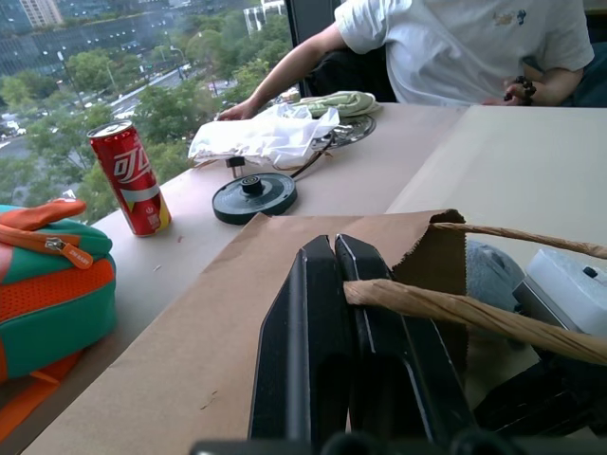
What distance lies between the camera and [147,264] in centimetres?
43.5

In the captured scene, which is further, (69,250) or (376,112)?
(376,112)

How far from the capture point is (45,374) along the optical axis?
291mm

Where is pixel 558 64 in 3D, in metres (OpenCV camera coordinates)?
(0.586, -0.379, 0.837)

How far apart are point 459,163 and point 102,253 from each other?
44.4cm

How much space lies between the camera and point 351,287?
0.07m

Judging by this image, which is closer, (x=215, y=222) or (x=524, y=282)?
(x=524, y=282)

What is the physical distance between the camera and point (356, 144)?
24.46 inches

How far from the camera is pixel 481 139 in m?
0.56

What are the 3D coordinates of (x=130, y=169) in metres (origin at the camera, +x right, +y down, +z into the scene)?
(-0.204, -0.073, 0.443)

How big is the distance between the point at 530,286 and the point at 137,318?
13.01 inches

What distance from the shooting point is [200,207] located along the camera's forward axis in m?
0.52

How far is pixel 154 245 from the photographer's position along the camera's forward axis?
0.47 m

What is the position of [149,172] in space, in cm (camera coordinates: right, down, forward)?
(-18.8, -7.2, 46.2)

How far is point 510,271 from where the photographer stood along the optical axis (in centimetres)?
23.9

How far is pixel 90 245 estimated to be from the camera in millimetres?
307

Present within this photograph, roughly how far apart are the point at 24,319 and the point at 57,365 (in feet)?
0.22

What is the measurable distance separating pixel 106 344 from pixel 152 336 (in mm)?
171

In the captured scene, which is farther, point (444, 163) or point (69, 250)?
point (444, 163)

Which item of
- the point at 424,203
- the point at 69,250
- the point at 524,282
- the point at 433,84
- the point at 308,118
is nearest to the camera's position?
the point at 524,282

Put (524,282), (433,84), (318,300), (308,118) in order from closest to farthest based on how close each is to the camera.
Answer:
(318,300), (524,282), (308,118), (433,84)

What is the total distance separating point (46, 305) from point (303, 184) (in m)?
0.34

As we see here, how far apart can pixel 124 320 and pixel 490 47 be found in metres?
0.90
